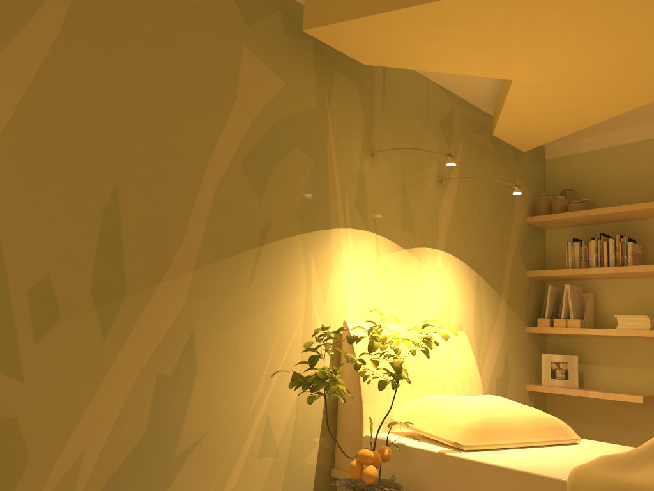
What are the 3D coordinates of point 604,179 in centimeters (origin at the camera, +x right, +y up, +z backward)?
(201, 48, -410)

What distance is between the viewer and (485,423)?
93.6 inches

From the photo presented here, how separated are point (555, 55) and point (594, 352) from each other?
2.25 metres

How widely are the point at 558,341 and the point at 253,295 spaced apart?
269cm

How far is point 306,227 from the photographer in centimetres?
268

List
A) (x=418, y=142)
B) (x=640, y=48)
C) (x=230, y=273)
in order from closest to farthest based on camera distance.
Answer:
(x=230, y=273) → (x=640, y=48) → (x=418, y=142)

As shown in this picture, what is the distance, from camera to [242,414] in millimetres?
2352

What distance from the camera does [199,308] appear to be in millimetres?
2254

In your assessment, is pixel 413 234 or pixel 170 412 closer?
pixel 170 412

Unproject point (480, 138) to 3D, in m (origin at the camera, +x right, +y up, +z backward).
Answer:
(1.04, 0.72, -3.82)

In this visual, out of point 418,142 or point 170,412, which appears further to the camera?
point 418,142

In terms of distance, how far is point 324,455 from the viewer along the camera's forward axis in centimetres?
264

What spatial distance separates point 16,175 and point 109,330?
23.7 inches

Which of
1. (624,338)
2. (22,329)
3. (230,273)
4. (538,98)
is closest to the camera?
(22,329)

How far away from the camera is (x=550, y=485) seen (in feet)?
6.21

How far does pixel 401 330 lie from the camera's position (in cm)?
298

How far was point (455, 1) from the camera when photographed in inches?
89.3

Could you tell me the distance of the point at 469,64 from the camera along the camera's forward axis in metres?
2.76

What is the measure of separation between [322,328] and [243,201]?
0.75 metres

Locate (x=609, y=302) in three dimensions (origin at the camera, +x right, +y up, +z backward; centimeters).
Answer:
(197, -39, -394)

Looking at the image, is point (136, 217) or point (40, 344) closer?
point (40, 344)

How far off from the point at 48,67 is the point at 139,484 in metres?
1.49

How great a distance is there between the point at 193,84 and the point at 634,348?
3267mm
